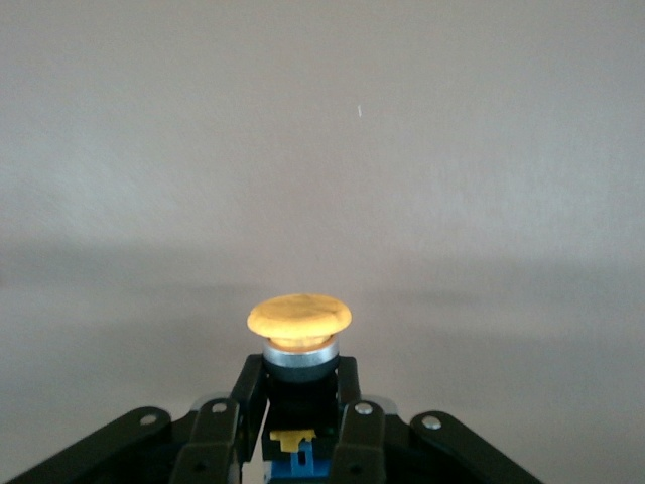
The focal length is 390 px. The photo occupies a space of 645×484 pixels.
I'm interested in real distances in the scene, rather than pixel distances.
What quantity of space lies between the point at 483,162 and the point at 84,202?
290mm

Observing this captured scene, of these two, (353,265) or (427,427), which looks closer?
(427,427)

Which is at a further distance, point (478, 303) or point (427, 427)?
point (478, 303)

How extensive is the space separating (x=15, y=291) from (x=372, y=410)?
29.0 cm

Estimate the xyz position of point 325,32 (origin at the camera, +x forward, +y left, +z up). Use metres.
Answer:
(0.278, 0.000, 0.153)

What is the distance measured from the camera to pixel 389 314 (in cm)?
28.6

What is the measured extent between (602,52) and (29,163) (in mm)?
421

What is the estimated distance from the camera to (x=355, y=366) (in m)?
0.15

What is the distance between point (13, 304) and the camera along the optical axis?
0.922 feet

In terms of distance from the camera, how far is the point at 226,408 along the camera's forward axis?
0.381ft

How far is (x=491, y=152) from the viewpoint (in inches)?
11.17

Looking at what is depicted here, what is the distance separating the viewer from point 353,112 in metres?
0.28

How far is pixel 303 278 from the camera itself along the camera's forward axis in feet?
0.93

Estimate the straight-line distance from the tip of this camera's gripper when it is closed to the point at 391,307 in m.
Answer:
0.14

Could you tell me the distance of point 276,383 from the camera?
14.2 centimetres

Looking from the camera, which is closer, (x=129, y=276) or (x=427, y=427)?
(x=427, y=427)

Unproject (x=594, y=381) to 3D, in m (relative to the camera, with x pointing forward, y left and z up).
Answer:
(0.290, -0.201, -0.102)

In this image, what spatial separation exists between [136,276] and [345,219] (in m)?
0.16

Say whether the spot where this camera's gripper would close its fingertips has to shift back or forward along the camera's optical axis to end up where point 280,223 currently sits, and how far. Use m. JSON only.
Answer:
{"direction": "forward", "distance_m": 0.118}

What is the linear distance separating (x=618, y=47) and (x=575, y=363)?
23.3 cm

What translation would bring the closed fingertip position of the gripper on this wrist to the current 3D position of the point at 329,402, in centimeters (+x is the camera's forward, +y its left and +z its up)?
(-2.4, -1.2, 0.6)

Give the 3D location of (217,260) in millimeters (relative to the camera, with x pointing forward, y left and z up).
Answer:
(282, 78, -10)

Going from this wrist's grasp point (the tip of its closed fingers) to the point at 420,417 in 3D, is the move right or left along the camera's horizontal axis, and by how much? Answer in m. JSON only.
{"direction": "right", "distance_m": 0.038}

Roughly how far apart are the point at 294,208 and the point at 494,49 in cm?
18.4

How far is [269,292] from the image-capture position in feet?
0.93
